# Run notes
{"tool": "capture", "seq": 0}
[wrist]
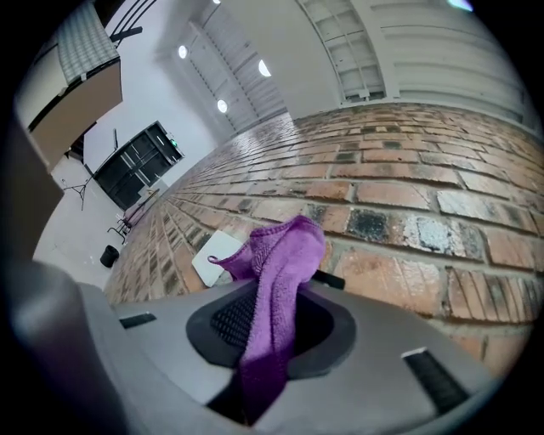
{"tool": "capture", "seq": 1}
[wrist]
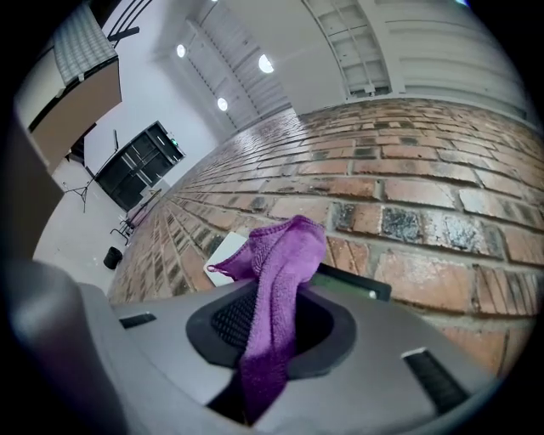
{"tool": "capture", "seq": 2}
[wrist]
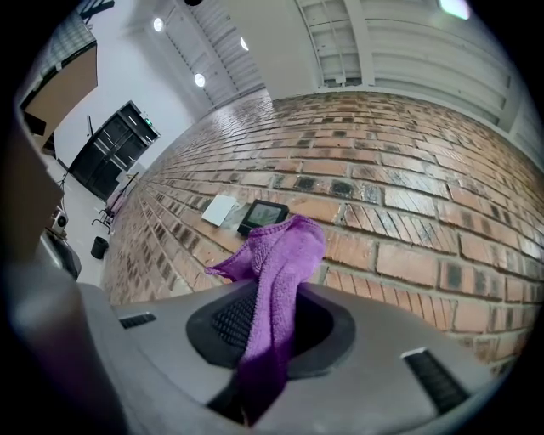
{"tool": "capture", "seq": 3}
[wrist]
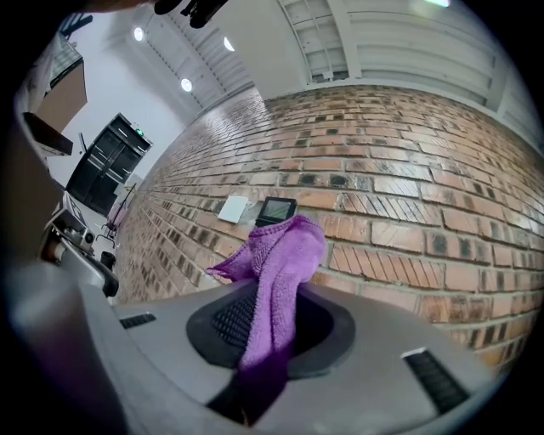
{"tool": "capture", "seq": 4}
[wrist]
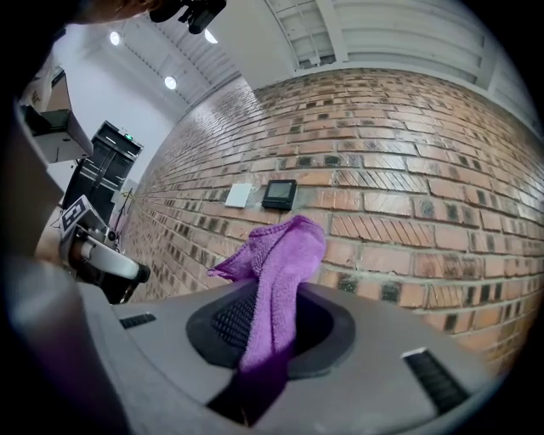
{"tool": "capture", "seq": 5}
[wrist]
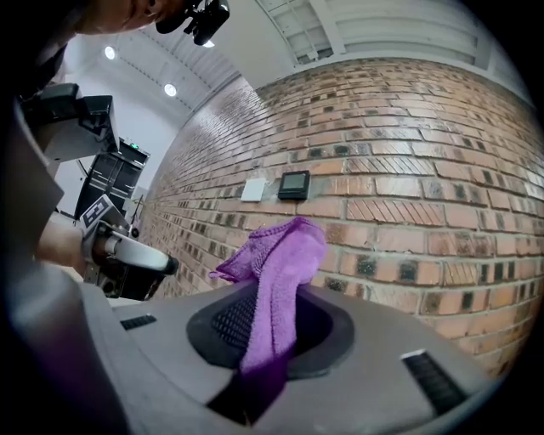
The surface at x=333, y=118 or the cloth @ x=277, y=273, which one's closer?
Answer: The cloth @ x=277, y=273
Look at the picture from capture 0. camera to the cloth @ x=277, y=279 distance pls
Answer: 85mm
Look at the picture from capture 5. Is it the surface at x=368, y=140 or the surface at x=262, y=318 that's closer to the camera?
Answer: The surface at x=262, y=318
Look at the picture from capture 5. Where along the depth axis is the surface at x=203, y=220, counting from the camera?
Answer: 598mm
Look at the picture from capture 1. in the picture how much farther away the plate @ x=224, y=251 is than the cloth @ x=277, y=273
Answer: 127mm
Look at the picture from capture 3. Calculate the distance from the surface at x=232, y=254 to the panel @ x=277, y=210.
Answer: 167mm
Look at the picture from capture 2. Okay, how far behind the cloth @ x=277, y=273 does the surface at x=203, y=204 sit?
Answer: 318mm
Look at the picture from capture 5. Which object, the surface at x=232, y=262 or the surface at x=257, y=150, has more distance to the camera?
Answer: The surface at x=257, y=150
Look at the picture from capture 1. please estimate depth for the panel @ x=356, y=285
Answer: 93mm
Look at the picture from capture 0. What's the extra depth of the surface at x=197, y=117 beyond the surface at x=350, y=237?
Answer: 3759mm
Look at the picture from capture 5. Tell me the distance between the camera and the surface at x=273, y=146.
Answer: 486mm
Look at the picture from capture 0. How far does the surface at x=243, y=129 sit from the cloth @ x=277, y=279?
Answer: 5624mm
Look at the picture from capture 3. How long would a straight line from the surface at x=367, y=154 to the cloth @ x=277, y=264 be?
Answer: 390mm
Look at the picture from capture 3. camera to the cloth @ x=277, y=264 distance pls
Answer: 91mm
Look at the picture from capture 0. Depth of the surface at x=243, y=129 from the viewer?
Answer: 4370mm
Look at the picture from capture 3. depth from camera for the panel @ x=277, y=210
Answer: 316mm
